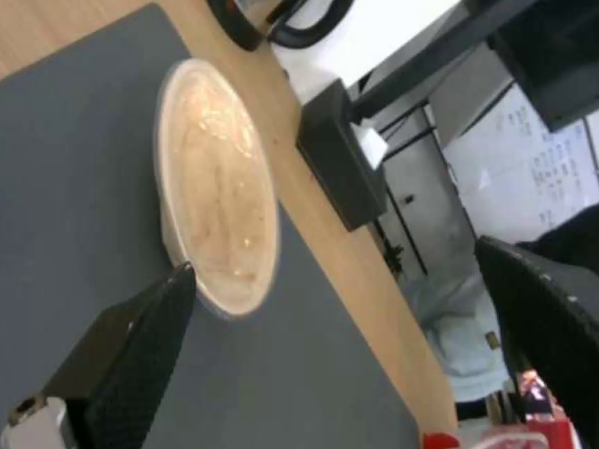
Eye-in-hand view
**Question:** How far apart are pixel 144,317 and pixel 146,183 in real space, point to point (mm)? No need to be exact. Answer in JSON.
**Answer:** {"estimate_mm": 272}

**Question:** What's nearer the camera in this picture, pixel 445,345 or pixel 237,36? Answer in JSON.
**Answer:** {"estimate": "pixel 237,36"}

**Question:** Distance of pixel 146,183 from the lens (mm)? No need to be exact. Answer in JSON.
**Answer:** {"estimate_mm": 334}

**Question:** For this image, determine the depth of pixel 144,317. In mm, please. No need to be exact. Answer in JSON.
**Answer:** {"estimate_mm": 89}

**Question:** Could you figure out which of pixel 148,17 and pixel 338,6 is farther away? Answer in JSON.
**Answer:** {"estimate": "pixel 338,6"}

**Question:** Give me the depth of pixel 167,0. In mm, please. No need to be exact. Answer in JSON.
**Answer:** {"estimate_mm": 454}

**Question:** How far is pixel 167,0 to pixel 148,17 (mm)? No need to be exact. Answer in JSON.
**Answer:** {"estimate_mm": 58}

